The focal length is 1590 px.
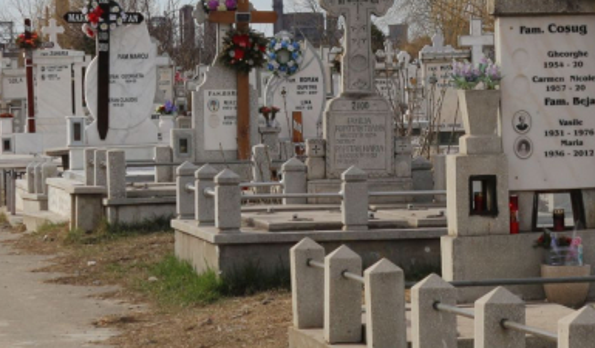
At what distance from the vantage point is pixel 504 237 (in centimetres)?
1304

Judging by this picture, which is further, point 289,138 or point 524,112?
point 289,138

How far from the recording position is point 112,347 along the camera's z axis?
14.5 metres

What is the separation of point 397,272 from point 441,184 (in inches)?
568

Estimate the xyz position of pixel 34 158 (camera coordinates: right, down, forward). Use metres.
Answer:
(-5.96, -0.36, 36.55)

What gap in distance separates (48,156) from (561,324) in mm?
26210

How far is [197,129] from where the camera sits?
2744cm

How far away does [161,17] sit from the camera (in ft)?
254

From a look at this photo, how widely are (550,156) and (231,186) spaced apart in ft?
16.3

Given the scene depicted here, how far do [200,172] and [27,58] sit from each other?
22883mm

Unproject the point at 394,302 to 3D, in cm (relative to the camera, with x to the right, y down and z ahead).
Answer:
(63, 83, 1022)

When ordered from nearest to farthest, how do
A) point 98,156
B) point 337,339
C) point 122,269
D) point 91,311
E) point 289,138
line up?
1. point 337,339
2. point 91,311
3. point 122,269
4. point 98,156
5. point 289,138

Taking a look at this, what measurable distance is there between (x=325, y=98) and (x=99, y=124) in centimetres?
441

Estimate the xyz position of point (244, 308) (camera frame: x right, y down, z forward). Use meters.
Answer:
(-0.52, 1.34, 15.94)

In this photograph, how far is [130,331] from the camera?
15467mm

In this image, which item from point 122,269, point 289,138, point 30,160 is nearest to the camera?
point 122,269

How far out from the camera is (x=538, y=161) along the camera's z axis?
13150 millimetres

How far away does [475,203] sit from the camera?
42.6 ft

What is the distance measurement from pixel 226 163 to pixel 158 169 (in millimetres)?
1218

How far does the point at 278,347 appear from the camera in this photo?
13.6 m

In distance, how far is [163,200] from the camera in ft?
78.8

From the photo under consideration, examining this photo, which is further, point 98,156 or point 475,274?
point 98,156

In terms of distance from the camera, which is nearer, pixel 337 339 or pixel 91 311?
pixel 337 339
